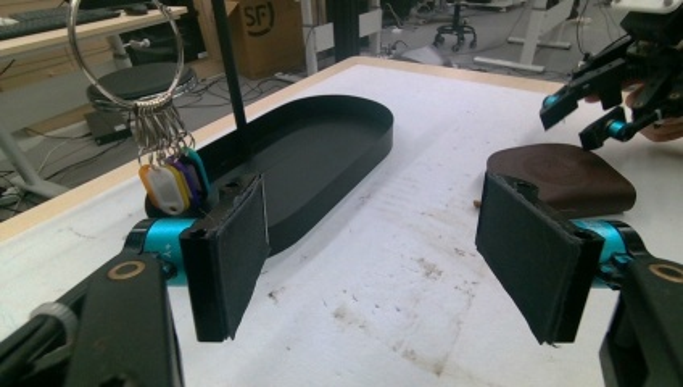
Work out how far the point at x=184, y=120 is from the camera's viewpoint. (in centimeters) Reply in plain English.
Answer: The camera is separated from the point at x=184, y=120 by 208.4cm.
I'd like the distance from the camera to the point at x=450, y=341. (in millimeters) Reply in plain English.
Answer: Looking through the camera, the point at x=450, y=341 is about 214mm away.
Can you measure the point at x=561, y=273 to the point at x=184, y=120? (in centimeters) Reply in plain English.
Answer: As the crow flies, the point at x=561, y=273 to the point at x=184, y=120 is 228.7cm.
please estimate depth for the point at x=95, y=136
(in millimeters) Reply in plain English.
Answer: From where the picture was taken, the point at x=95, y=136 is about 1870mm away.
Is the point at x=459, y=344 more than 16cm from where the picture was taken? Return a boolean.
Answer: True
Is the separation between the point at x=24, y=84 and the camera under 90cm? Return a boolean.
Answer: False
